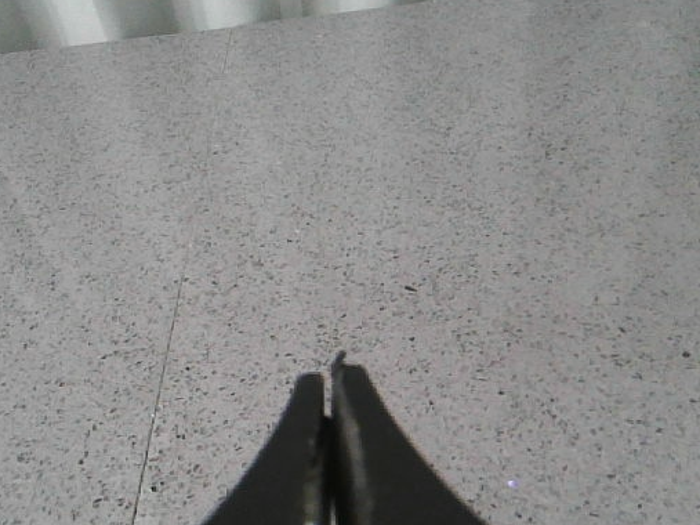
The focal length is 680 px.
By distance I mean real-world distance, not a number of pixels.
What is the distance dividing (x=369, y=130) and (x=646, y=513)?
0.290 m

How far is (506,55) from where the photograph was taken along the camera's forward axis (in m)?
0.525

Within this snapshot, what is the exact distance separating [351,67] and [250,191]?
0.550ft

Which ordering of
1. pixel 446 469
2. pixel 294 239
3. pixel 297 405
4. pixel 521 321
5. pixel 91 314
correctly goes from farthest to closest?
pixel 294 239
pixel 91 314
pixel 521 321
pixel 446 469
pixel 297 405

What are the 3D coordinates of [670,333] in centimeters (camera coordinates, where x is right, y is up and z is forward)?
(14.4, -3.2, 31.8)

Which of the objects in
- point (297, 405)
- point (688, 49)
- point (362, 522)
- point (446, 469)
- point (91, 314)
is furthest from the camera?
point (688, 49)

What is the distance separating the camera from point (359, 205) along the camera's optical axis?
0.406m

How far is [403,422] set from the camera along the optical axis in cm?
29.5

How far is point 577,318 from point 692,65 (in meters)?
0.265

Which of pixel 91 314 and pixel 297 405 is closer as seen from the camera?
pixel 297 405

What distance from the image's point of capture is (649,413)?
28.9 centimetres

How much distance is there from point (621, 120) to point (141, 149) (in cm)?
32.4

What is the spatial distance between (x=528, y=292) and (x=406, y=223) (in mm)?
81

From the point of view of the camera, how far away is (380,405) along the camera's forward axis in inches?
3.93

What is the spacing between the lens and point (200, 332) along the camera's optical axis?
13.47 inches

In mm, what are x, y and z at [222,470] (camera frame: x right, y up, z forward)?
(-53, -86, 285)

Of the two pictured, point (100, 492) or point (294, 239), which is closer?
point (100, 492)

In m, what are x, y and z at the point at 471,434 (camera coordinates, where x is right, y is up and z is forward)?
(0.050, -0.071, 0.289)

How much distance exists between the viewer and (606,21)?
55.0cm

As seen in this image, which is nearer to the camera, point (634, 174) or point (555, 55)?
point (634, 174)

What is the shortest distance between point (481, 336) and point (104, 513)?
0.593 ft

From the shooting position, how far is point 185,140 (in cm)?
47.8

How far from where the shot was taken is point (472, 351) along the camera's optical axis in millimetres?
319
